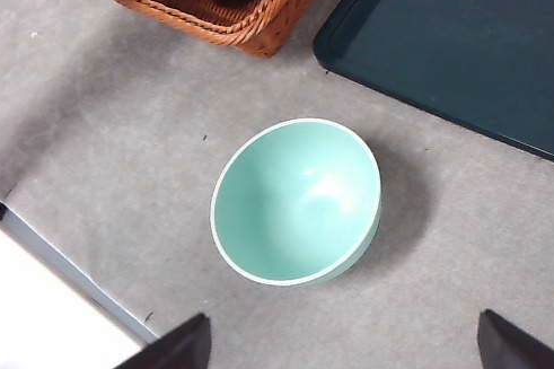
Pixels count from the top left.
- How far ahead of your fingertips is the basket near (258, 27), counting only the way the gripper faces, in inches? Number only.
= 12.7
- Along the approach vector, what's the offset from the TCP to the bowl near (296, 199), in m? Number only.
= 0.262
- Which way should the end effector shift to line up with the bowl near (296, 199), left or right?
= left
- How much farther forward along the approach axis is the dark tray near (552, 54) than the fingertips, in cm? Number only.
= 28.8
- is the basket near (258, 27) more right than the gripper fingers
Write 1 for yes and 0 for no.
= 0
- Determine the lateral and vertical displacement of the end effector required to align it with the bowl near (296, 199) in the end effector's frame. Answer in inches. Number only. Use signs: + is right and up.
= -1.5, -2.5
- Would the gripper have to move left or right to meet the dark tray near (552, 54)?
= right
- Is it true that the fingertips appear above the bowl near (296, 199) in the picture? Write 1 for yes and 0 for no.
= 0
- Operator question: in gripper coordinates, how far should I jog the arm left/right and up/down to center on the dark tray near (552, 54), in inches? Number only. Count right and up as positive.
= 6.0, 1.6
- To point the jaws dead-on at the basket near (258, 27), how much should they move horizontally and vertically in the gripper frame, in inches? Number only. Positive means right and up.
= -2.7, 2.3
